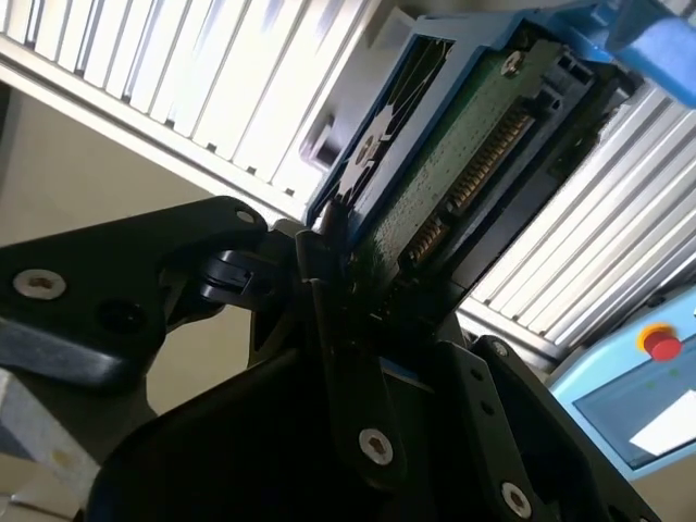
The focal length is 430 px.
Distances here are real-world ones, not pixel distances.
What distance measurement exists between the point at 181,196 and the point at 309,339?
1.285 m

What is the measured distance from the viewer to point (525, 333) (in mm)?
479

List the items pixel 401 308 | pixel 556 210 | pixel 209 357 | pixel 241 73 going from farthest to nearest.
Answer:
pixel 209 357, pixel 556 210, pixel 241 73, pixel 401 308

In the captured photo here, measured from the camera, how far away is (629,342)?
1.414 feet

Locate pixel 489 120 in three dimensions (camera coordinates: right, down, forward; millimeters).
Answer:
(33, -32, 98)

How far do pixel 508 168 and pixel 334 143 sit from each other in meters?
0.302

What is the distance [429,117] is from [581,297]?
0.409m

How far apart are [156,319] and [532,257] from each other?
1.381 feet

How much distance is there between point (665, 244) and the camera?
418 mm

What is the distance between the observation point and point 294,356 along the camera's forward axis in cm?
9.0

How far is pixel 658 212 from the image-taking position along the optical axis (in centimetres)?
40.2

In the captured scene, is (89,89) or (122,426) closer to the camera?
(122,426)

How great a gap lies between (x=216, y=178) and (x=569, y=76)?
1.210ft

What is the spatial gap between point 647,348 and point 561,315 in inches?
3.24

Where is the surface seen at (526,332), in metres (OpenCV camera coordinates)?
(0.201, 0.082, 0.478)

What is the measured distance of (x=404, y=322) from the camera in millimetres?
111

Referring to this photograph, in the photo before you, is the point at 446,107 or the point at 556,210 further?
the point at 556,210

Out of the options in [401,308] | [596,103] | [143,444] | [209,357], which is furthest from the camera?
[209,357]

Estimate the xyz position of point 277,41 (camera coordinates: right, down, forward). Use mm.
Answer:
(-56, -177, 350)

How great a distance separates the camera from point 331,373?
0.078 metres

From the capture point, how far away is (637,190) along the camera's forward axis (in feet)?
1.290

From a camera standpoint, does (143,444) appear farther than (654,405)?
No

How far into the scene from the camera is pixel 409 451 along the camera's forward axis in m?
0.080
